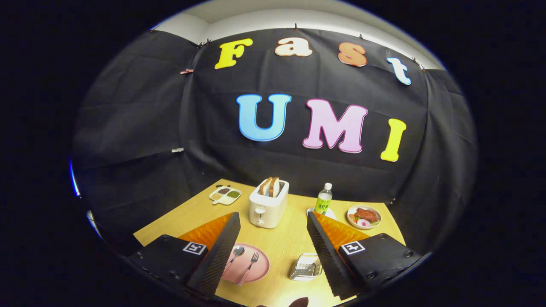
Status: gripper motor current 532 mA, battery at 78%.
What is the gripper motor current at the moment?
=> The gripper motor current is 532 mA.
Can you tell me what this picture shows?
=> It's a wide-angle view from a gripper over a table set with a toaster, a bottle and plates, in front of a black curtain with colourful letters reading "Fast UMI".
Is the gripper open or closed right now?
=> It's open.
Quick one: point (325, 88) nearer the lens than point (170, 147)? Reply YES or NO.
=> YES
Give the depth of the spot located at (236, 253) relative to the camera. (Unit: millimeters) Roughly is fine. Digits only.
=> 353
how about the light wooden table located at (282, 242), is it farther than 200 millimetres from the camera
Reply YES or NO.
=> YES
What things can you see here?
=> I can see a white toaster with bread in it, a bottle with a green label, a pink plate, a plate of food, a table, two gripper fingers and colourful letters on a black curtain.
